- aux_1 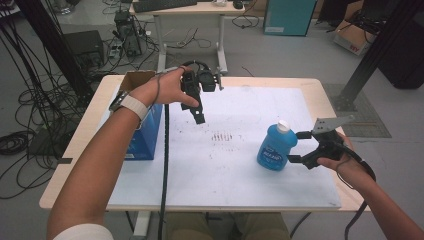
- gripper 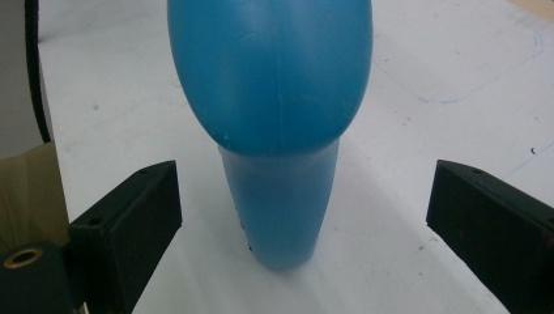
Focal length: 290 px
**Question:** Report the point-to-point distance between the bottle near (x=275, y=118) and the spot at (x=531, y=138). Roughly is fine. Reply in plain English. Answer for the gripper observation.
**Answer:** The spot at (x=531, y=138) lies at a distance from the bottle near (x=275, y=118) of about 0.27 m.

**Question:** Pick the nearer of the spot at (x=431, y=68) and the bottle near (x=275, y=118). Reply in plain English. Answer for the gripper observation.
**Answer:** Between the bottle near (x=275, y=118) and the spot at (x=431, y=68), the nearer to the camera turns out to be the bottle near (x=275, y=118).

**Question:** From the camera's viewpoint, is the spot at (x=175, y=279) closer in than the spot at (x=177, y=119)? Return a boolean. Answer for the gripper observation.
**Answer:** true

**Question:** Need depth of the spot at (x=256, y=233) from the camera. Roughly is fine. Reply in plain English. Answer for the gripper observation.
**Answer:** The spot at (x=256, y=233) has a depth from the camera of 0.12 m.

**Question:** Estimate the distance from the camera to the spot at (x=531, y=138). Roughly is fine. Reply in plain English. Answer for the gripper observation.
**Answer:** The estimated depth of the spot at (x=531, y=138) from the camera is 0.23 m.

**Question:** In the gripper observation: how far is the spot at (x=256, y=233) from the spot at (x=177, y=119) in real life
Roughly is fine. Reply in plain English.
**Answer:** Measured in 3D, the distance from the spot at (x=177, y=119) to the spot at (x=256, y=233) is 0.17 m.

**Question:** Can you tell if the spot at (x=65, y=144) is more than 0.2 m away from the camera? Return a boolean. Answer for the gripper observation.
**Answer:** true

